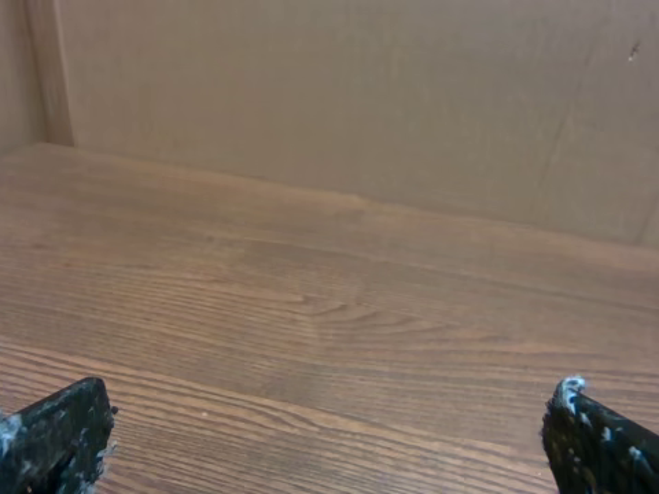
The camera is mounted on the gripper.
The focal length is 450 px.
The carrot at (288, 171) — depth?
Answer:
Carrot not found.
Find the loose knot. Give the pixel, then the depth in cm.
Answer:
Not in this picture.
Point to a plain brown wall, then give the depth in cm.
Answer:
(372, 95), 56.9 centimeters
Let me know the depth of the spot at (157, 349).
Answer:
33.8 centimeters.
